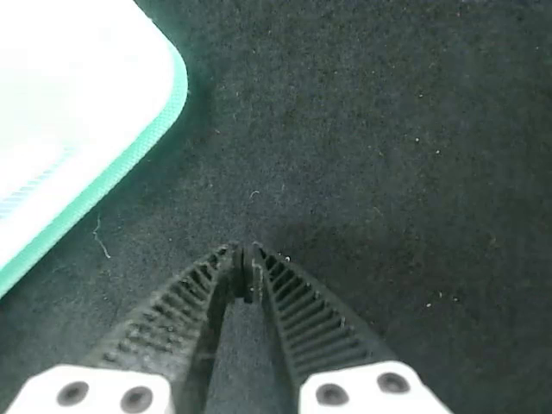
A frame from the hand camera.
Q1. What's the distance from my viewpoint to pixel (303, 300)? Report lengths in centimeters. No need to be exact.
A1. 10 centimeters

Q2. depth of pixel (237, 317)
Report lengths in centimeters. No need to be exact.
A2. 15 centimeters

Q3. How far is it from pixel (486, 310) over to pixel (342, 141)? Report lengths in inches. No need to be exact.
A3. 3 inches

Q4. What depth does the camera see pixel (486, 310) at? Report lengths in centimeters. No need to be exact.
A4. 14 centimeters

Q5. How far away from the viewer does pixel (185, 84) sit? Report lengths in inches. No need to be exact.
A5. 6 inches

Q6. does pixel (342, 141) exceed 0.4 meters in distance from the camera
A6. No

